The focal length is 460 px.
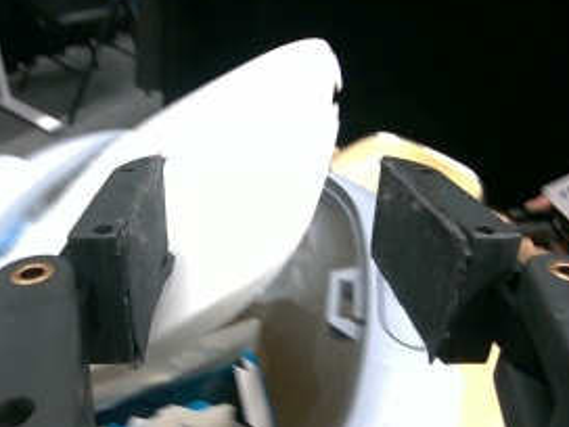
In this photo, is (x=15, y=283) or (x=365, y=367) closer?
(x=15, y=283)

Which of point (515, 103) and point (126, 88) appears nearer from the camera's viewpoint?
point (515, 103)

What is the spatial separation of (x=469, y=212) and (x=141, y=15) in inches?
68.55

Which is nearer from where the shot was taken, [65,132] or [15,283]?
[15,283]

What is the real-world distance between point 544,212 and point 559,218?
0.056 feet

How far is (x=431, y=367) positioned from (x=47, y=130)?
1.959m

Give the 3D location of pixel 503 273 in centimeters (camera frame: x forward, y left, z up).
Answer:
(8.1, -3.7, -1.0)

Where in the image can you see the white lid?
[237,183]

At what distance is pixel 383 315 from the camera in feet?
0.562

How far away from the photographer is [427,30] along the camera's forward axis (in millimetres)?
1107

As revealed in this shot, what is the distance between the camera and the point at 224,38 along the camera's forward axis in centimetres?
154.6

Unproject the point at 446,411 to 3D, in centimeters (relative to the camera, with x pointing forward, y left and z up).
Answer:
(15.4, -5.2, -6.4)

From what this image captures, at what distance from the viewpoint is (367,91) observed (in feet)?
4.251

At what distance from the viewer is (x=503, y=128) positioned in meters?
1.070

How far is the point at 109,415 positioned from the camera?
0.183 meters

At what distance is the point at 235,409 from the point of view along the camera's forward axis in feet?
0.630

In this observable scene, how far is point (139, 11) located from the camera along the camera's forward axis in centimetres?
157.5

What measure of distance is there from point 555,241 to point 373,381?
478 mm
